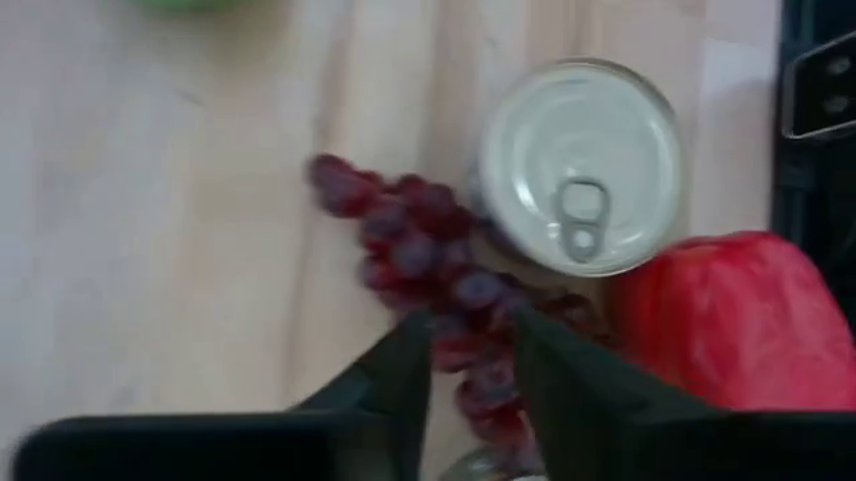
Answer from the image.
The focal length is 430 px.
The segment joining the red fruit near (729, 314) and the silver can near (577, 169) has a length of 77 mm.
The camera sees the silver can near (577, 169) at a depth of 172 mm.
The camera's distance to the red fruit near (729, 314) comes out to 157 mm.
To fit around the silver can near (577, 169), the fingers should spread 85 mm.
